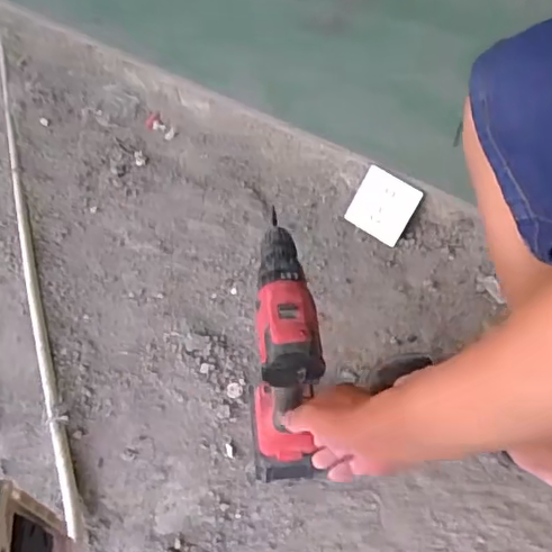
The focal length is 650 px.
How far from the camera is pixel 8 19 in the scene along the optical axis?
49.18 inches

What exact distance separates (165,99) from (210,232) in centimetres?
30.7

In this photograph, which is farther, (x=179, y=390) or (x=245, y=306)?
(x=245, y=306)

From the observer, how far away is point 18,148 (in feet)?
3.487

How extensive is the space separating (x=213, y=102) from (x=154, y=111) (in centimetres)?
11.6

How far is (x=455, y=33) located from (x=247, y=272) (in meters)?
0.583

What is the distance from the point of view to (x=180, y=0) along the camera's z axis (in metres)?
1.278

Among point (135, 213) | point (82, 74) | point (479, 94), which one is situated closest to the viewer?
point (479, 94)

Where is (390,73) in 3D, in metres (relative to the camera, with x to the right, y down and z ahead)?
(0.183, -0.323, 1.062)

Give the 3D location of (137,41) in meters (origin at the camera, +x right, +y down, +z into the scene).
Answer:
(-0.237, -0.400, 1.122)

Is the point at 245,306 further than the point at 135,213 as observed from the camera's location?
No

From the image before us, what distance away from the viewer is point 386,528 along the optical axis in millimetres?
681

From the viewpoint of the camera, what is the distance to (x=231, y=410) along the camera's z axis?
76.9 cm

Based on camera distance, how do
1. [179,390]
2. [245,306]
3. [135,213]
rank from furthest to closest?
1. [135,213]
2. [245,306]
3. [179,390]

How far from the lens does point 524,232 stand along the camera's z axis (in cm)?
42.5

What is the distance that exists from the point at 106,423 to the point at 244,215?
365 millimetres

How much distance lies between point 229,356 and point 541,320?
0.489 m

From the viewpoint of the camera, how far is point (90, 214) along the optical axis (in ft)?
3.217

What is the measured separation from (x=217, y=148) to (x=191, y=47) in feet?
0.577

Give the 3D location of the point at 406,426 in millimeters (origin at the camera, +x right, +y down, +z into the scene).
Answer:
(92, 107, 455)

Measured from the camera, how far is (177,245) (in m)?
0.940

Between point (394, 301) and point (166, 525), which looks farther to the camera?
point (394, 301)

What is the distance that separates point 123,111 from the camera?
1.117 metres
